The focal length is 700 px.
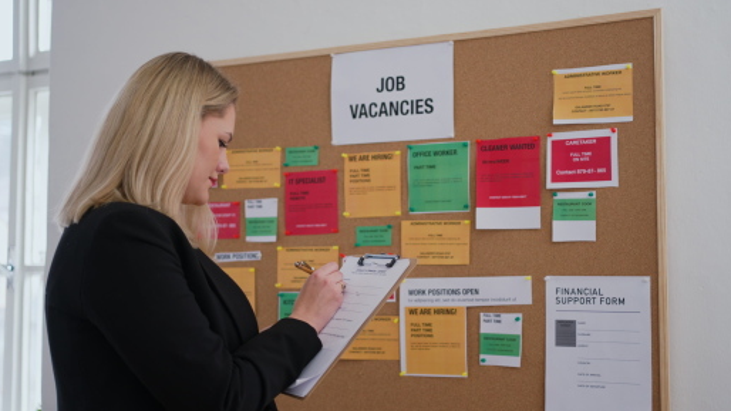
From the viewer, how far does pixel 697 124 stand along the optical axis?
5.64 ft

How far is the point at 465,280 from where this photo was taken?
74.1 inches

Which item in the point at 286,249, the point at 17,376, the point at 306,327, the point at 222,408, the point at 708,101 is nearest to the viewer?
the point at 222,408

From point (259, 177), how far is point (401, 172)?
458mm

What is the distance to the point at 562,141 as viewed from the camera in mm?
1802

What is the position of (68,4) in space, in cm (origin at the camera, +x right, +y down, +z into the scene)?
(-105, -71, 249)

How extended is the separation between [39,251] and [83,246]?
1.99 meters

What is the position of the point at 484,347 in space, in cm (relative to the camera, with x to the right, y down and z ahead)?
(32, 38, 184)

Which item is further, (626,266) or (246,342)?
(626,266)

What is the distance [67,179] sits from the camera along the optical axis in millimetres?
2408

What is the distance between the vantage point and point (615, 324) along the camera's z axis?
1721mm

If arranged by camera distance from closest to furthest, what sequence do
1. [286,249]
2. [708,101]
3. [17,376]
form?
[708,101], [286,249], [17,376]

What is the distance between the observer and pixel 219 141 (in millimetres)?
1184

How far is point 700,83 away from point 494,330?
81 centimetres

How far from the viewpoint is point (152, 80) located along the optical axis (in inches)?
43.3

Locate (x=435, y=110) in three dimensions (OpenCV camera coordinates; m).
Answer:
(0.20, -0.27, 1.94)

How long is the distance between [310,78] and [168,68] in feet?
3.27

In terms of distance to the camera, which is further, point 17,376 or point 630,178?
point 17,376

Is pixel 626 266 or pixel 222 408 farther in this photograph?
pixel 626 266

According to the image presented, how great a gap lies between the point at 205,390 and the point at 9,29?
2557 millimetres

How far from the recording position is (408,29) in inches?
79.7

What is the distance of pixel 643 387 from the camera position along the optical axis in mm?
1681

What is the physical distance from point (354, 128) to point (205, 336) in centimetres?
117
